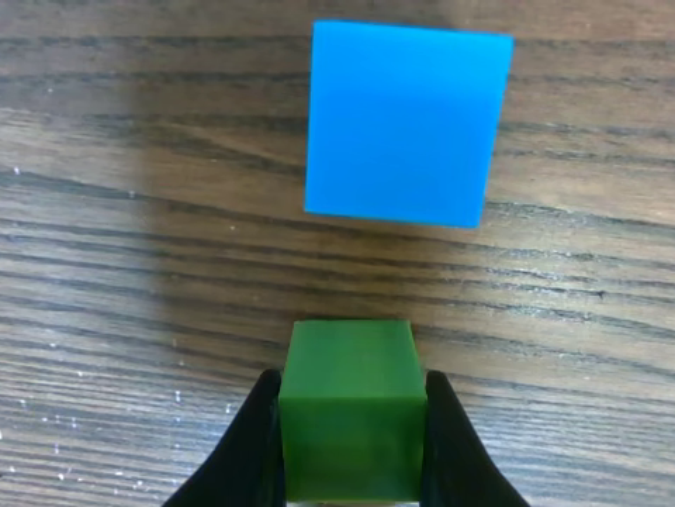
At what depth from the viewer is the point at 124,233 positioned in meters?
0.101

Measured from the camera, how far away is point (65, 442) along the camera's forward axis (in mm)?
123

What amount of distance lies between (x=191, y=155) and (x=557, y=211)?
74mm

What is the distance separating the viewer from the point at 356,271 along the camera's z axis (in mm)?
99

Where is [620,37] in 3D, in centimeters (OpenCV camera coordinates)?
(5.0, -3.8, 7.9)

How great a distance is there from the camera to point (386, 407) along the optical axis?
0.259 ft

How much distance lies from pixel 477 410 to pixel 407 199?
0.220 ft

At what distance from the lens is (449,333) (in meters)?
0.103

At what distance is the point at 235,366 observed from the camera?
110mm

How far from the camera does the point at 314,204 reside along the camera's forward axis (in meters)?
0.067

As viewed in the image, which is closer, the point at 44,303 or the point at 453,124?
the point at 453,124

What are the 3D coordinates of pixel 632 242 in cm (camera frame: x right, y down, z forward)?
(6.0, -0.2, 9.2)

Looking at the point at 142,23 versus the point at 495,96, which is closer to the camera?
the point at 495,96

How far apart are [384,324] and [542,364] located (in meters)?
0.038

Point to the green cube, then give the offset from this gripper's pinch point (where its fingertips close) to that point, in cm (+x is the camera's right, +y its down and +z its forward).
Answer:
(353, 369), offset (0.0, -1.0, -1.3)

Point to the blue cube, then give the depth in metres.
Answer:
(409,123), 0.063 metres

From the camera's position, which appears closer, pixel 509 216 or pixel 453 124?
pixel 453 124

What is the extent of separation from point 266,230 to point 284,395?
35mm

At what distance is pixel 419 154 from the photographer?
64 millimetres
